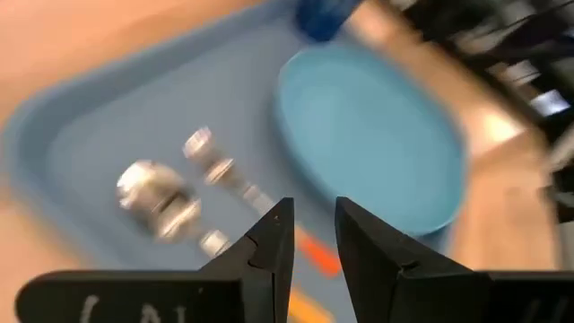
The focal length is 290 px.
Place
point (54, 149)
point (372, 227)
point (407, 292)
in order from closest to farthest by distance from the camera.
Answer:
point (407, 292)
point (372, 227)
point (54, 149)

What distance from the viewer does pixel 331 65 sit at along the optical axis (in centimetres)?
37.7

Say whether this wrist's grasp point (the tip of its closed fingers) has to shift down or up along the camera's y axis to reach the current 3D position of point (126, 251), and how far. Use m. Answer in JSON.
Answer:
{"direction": "down", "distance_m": 0.042}

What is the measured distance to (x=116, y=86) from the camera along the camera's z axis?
0.25m

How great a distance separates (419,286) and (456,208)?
1.007ft

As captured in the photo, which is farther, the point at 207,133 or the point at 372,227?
the point at 207,133

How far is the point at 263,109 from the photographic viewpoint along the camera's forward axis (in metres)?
0.32

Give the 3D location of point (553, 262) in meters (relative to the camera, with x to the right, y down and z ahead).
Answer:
(0.375, 0.139, 0.408)

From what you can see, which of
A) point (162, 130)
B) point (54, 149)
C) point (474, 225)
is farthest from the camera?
point (474, 225)

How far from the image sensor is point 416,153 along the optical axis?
0.38m

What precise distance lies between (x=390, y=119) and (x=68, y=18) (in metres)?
0.38

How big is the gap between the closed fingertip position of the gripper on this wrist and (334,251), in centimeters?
17.4

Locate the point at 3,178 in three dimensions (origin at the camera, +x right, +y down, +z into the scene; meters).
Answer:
(-0.187, 0.010, 0.188)

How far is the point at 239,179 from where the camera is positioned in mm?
267

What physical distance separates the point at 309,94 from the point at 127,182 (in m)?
0.23

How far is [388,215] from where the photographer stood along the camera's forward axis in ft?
1.01

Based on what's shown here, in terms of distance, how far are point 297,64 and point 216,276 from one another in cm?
34.0

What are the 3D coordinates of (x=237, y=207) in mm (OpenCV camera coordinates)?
(-45, 38, 252)

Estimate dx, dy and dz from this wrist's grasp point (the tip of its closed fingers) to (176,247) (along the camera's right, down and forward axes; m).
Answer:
(-0.095, 0.043, 0.106)

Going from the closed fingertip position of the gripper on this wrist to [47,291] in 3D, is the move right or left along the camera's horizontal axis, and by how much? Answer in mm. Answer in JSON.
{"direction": "left", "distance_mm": 40}

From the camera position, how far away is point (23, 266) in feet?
0.57

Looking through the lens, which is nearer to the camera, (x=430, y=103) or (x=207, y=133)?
(x=207, y=133)

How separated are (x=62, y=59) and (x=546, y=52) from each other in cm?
76.8

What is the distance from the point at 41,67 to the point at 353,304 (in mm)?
303

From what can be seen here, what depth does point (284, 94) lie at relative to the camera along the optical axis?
1.088 ft

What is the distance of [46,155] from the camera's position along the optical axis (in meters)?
0.21

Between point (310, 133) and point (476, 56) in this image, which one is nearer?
point (310, 133)
